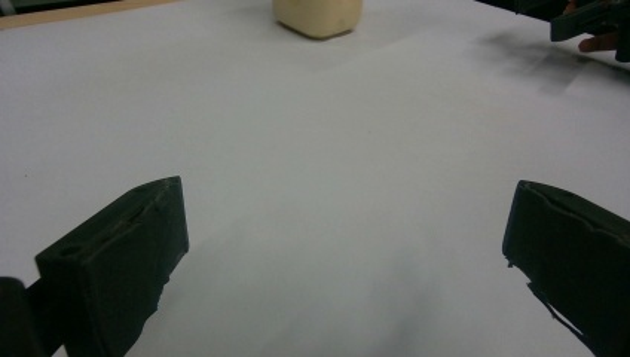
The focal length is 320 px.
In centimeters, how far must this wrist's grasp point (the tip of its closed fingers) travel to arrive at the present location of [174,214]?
5.5

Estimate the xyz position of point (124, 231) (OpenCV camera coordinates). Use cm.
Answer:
(-3.7, 1.0, 6.2)

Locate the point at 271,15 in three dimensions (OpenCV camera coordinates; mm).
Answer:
(-54, -200, 394)

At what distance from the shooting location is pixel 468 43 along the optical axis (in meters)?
0.396

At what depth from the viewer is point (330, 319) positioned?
0.139 m

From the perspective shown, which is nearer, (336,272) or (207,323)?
(207,323)

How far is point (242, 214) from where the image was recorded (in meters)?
0.174

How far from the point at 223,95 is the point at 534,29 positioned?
1.539 feet

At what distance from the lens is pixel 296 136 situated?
22.8 cm

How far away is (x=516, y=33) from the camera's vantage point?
443 mm

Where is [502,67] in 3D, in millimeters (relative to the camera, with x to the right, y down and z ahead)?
(208, -123, 355)

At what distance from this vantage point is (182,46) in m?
0.310

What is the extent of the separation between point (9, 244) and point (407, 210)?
0.199 m

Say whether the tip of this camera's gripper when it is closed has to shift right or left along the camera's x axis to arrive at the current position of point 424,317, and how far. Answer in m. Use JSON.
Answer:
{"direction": "right", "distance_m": 0.039}

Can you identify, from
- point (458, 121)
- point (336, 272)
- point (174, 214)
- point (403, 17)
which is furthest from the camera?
point (403, 17)

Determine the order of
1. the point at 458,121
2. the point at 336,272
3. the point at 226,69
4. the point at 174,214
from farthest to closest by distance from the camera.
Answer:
1. the point at 226,69
2. the point at 458,121
3. the point at 336,272
4. the point at 174,214

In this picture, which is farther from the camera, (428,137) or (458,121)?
(458,121)

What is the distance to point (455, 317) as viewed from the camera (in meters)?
0.146

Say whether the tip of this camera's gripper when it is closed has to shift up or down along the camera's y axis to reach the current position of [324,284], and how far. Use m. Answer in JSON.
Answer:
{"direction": "down", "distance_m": 0.042}

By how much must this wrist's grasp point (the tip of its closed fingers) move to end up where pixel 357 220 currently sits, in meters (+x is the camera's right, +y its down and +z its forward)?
(0.014, 0.016, 0.065)

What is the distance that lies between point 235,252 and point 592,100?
37.3cm

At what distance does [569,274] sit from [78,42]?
1.259 ft

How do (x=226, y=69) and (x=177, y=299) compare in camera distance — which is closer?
(x=177, y=299)

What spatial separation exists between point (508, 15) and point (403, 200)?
1.575 ft

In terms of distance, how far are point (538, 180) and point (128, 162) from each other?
0.879ft

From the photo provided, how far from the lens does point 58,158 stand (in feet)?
0.618

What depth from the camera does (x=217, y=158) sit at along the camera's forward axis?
20.3 centimetres
